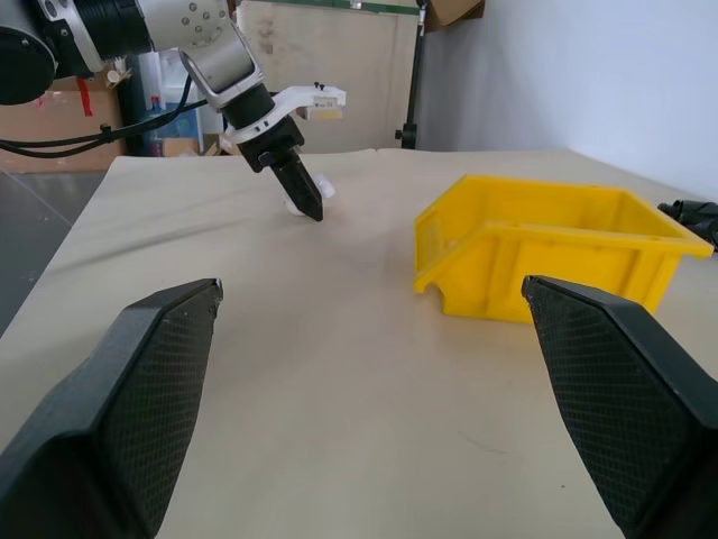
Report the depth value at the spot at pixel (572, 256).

That's 291 millimeters.

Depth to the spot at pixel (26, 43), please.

The camera is 281 millimeters from the spot at pixel (26, 43).

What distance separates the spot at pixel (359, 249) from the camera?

Maybe 424 millimeters.

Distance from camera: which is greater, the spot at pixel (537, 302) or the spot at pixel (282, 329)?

It's the spot at pixel (282, 329).

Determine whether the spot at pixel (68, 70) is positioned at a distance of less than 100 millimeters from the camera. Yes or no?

no

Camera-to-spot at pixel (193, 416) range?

Depth: 83 millimeters.

